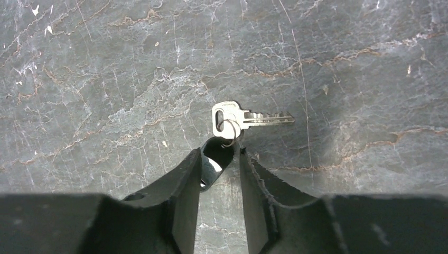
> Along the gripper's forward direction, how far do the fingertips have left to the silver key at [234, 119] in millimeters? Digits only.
18
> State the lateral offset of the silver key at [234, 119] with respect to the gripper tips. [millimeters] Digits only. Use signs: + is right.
9
